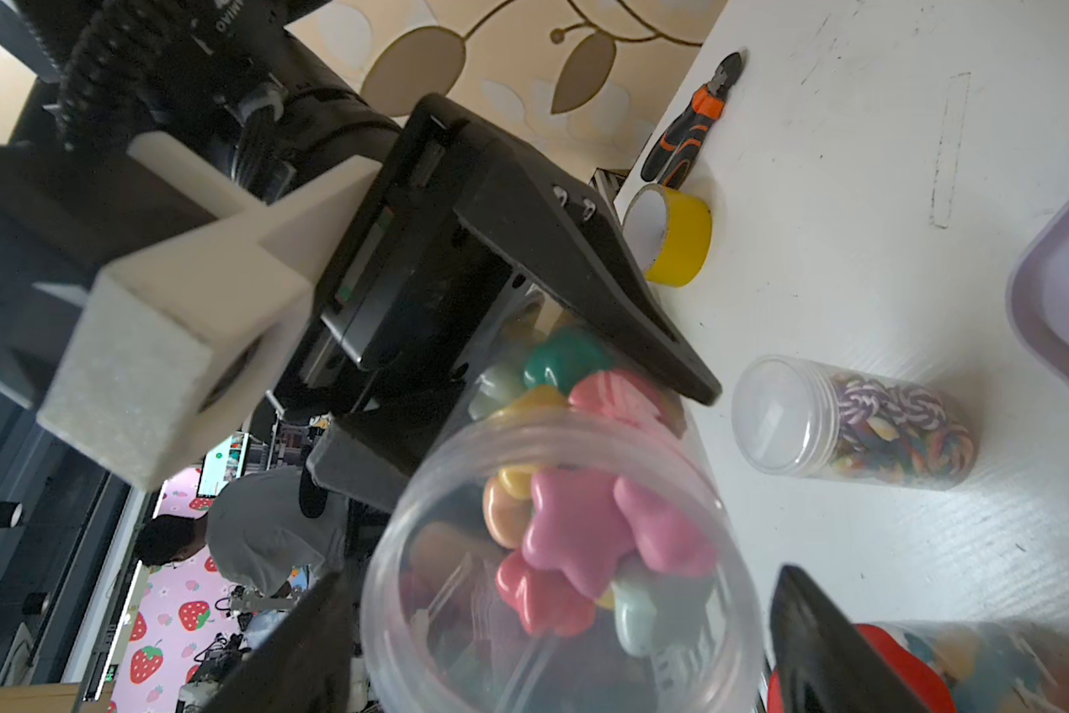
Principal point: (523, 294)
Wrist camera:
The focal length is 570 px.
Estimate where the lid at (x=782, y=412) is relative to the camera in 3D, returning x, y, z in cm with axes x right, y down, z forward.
11.2, 5.6, 26.7
